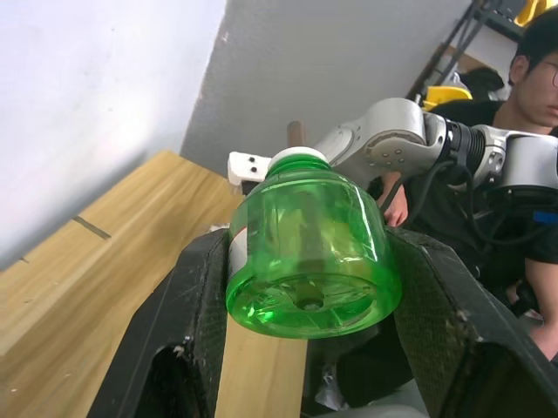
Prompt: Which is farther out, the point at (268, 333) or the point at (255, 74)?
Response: The point at (255, 74)

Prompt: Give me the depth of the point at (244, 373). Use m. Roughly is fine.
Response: 0.31 meters

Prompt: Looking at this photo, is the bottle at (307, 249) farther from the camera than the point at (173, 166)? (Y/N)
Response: N

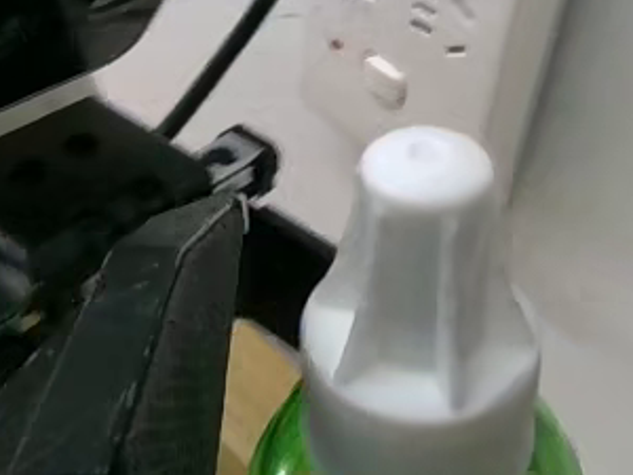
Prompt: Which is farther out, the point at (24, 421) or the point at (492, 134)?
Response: The point at (492, 134)

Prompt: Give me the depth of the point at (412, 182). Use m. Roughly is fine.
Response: 0.09 meters

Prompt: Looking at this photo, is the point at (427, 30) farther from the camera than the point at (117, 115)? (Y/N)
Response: Y

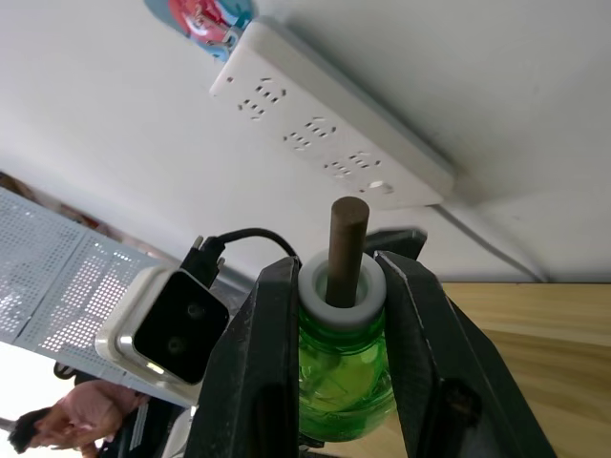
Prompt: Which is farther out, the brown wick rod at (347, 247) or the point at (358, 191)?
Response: The point at (358, 191)

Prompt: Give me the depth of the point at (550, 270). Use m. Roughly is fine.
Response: 0.37 meters

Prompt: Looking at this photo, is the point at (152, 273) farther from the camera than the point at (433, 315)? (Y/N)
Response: Y

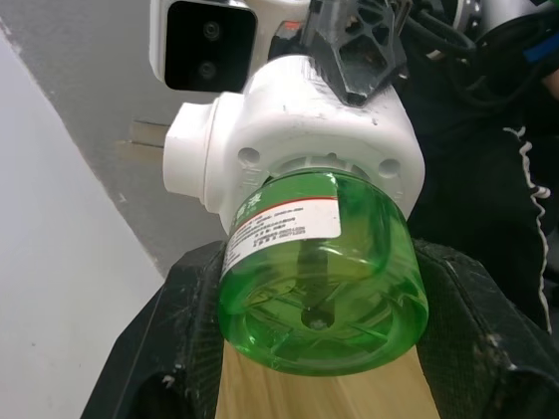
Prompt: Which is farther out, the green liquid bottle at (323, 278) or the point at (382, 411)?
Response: The point at (382, 411)

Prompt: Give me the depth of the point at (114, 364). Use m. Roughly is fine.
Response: 0.06 meters

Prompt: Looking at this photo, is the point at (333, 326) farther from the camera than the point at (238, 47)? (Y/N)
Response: N

